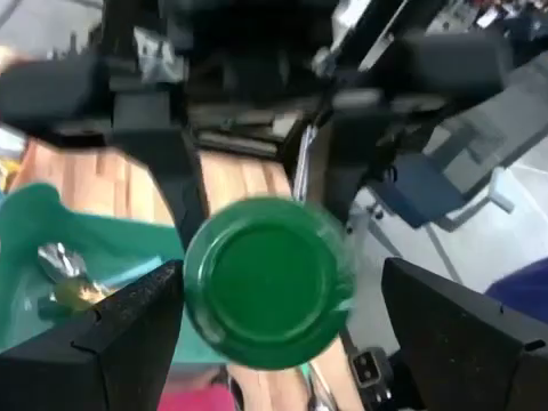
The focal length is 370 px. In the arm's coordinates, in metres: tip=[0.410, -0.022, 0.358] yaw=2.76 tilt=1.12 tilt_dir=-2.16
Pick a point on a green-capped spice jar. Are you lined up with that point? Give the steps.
Green-capped spice jar: pixel (268, 268)
Going straight down, the gripper lands at: (285, 273)
Gap right in the picture ≈ -0.012 m
Gap up in the picture ≈ -0.009 m
Picture right, in the arm's axes = (cos(yaw), sin(yaw)) = (cos(2.76), sin(2.76)) = (-0.928, 0.372)
Picture up, in the arm's axes = (-sin(yaw), cos(yaw)) = (-0.372, -0.928)
Move = gap right × picture right + gap up × picture up = -0.012 × (-0.928, 0.372) + (-0.009) × (-0.372, -0.928) = (0.014, 0.004) m
Goal = tip + move = (0.410, -0.022) + (0.014, 0.004) = (0.424, -0.018) m
Length of the move = √(0.014² + 0.004²) = 0.015 m
Lined up (within 0.02 m)? 0.015 < 0.02, so yes
